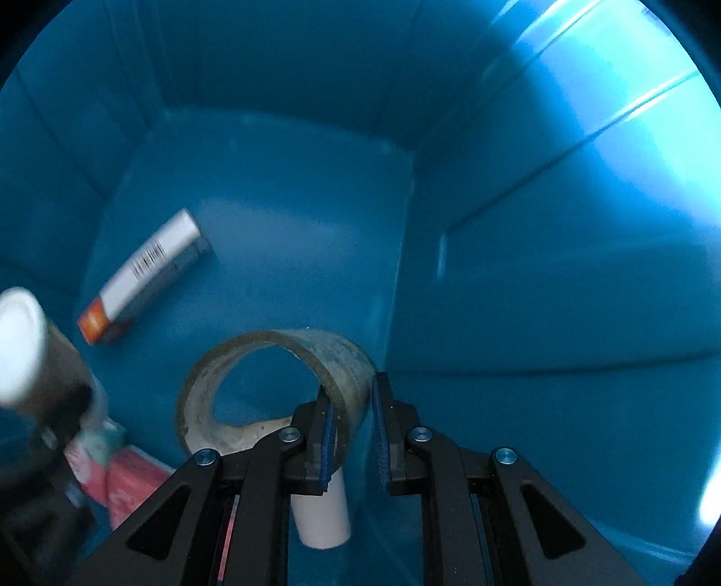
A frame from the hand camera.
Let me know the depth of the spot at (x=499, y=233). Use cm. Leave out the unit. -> 14.0
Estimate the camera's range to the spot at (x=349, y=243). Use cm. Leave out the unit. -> 22.8
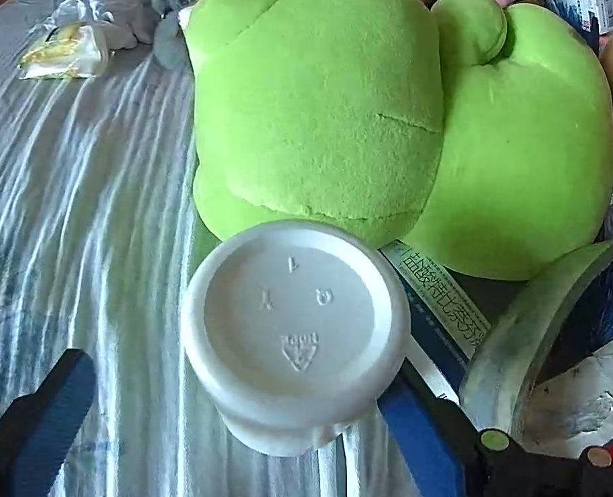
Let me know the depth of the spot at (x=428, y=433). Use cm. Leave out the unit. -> 8.5
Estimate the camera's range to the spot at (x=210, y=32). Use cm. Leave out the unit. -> 11.8
